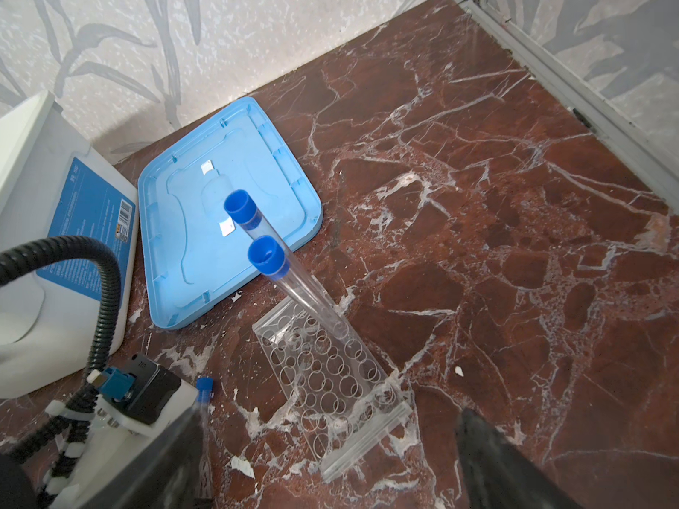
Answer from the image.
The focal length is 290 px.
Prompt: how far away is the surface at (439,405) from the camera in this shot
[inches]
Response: 9.1 in

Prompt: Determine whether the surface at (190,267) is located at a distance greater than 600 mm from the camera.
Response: No

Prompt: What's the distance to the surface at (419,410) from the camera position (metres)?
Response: 0.233 m

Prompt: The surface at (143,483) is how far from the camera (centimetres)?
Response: 6.3 cm

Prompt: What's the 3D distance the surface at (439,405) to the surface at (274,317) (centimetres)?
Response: 15.7 cm

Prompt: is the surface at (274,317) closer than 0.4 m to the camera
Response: Yes

